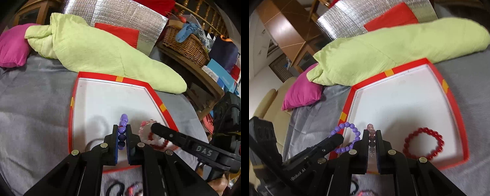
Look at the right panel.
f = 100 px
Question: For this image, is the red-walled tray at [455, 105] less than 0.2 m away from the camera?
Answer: Yes.

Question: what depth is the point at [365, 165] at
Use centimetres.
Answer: 6.6 cm.

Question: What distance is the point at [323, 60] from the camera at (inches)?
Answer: Somewhere near 16.8 in.

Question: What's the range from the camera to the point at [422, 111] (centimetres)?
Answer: Around 17.5 cm.

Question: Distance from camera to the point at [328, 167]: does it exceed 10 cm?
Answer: No.

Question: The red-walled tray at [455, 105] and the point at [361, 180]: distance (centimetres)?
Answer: Around 21.5 cm.

